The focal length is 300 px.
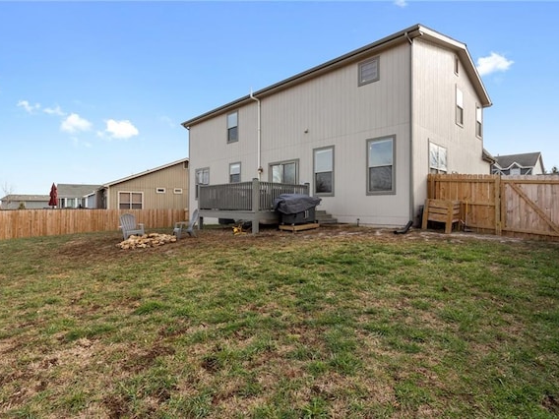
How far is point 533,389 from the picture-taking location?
7.13 ft

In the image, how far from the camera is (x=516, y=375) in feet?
7.66

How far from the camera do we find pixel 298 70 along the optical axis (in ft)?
39.5

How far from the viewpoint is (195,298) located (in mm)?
4023

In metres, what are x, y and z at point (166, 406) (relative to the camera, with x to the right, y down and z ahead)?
(-0.78, 1.36, 2.06)

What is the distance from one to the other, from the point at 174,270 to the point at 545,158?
46693 millimetres

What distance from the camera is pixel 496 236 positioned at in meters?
7.65

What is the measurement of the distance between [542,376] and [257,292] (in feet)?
9.75

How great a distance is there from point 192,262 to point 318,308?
3.34m

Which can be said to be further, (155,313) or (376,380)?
(155,313)

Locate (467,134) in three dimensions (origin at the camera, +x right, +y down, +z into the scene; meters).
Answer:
(7.85, -3.13, 12.48)

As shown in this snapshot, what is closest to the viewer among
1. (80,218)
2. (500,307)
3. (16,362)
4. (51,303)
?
(16,362)

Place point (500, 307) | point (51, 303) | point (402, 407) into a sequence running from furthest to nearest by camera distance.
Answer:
point (51, 303) > point (500, 307) > point (402, 407)

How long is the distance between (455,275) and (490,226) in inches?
188

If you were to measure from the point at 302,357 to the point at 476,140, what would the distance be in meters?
14.5

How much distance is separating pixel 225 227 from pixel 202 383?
9867 millimetres

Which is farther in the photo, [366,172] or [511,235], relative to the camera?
[366,172]

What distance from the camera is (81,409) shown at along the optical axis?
207 cm

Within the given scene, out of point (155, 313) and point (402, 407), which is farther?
point (155, 313)

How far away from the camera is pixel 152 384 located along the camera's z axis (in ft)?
7.56

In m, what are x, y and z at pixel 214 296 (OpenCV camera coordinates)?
(-0.89, 1.19, 4.08)

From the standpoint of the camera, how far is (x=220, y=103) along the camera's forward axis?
50.7 feet

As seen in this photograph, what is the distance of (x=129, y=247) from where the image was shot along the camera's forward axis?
26.3 ft
